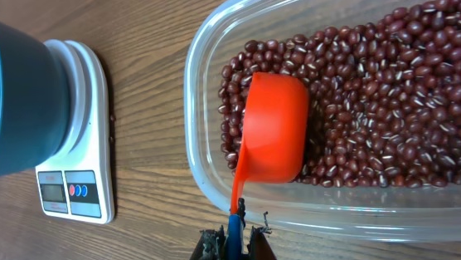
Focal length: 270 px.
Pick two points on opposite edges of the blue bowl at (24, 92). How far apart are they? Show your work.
Real size: about 13.4 cm
Edges: (24, 33), (24, 169)
Apparent size = 169 - 33 = 136 px
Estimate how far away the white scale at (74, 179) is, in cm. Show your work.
Real size: about 21.3 cm
Edges: (66, 40), (76, 220)
Apparent size = sqrt((76 - 66)^2 + (220 - 40)^2) = 180 px
Depth = focal length * real size / apparent size = 270 * 21.3 / 180 = 31.9 cm
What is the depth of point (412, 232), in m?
0.10
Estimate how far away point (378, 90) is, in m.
0.14
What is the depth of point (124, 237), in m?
0.30
